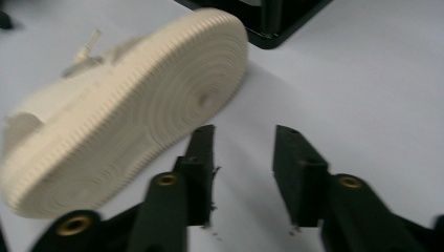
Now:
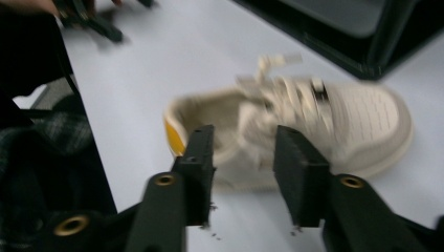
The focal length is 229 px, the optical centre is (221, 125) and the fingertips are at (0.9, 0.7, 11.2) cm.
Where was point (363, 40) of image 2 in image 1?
[258, 10]
